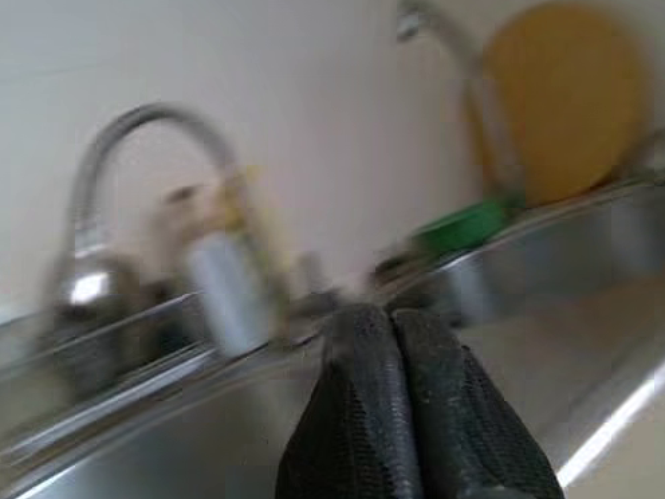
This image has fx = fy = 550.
is the point at (443, 180) further away than 60 inches from cam
Answer yes or no.
No.
What's the camera depth reading for the point at (153, 342)?
Close to 20.8 inches.
Compared with the point at (26, 462), is the point at (408, 152) closer to the camera? Answer yes or no.
No.
Is the point at (652, 492) more than 2.9 inches from where the picture was taken? Answer yes or no.
Yes.
Is the separation between the point at (38, 444) and the camera under 27 inches? Answer yes or no.
Yes.
Camera distance of the point at (447, 350)?
It's about 3.0 inches away.
Find the real distance, not the image one, between the point at (443, 180) and the point at (652, 492).
approx 29.7 inches
How far apart are the point at (153, 342) and the point at (447, 350) in real space, point to point?
Roughly 19.5 inches.
